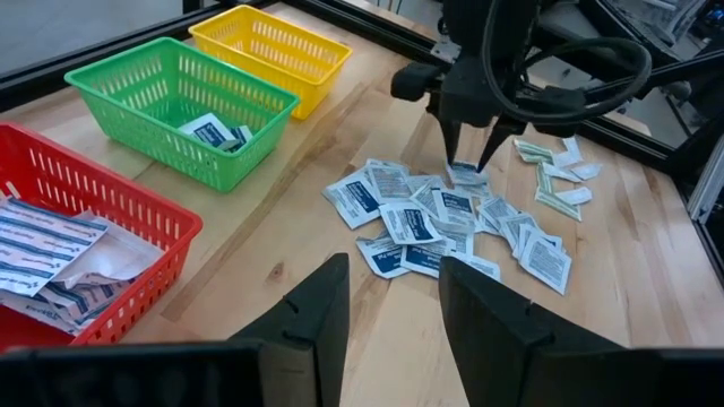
- Going by the picture, should the red basket at column 51, row 176 be shifted right or left to make it less off-centre?
a) left
b) right
- b)
- During a right-to-left gripper sweep in the camera's view, is the striped white-and-blue packet at column 46, row 237 reached after or before the gripper's present spot?
a) before
b) after
- b)
- In the unaltered camera image, is the striped white-and-blue packet at column 46, row 237 to the right or left of the gripper?
a) left
b) right
- a)
